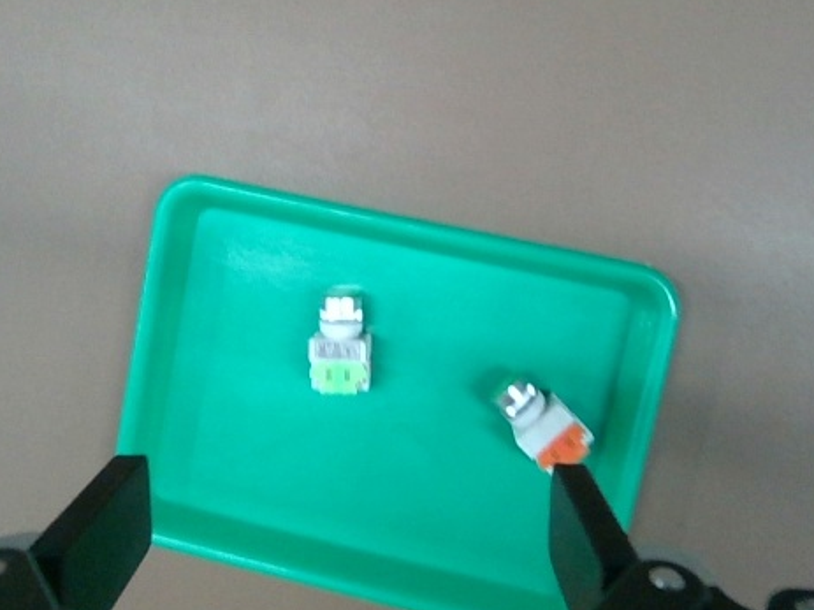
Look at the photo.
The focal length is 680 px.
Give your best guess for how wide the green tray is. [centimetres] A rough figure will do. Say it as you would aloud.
Thirty-four centimetres

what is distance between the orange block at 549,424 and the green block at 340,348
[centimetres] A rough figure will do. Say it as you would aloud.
Fourteen centimetres

